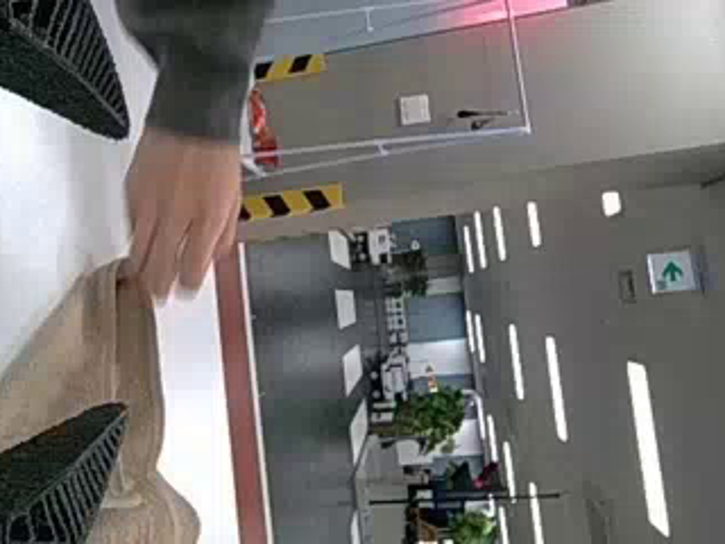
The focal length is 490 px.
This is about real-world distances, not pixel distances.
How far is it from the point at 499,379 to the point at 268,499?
251.19 inches

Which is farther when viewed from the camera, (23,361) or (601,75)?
(601,75)

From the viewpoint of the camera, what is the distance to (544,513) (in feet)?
23.476

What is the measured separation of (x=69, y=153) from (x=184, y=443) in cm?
31.8

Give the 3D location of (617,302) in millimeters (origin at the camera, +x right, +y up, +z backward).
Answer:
(2104, -252, -4205)

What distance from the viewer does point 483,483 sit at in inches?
253.18

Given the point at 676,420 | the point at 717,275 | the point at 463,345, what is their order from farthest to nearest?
the point at 463,345
the point at 676,420
the point at 717,275

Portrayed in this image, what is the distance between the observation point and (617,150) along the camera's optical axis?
6.839 feet

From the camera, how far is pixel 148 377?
37.7 centimetres

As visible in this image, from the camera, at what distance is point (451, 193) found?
2344 mm

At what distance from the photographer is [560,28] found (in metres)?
2.147

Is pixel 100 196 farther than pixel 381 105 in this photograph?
No

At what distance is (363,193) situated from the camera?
2.218 metres

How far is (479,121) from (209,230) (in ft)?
6.521

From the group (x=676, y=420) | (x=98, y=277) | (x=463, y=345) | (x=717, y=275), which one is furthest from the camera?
(x=463, y=345)

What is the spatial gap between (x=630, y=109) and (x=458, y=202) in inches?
34.08

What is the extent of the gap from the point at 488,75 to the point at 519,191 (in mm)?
618

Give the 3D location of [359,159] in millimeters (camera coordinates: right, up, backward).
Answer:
(-19, 506, -2213)

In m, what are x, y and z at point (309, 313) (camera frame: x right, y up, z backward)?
(-0.560, -0.433, -5.072)

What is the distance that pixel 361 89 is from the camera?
2.240 metres

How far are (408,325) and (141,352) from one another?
9348 millimetres

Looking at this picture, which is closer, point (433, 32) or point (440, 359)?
point (433, 32)

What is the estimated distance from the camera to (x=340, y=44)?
7.416ft
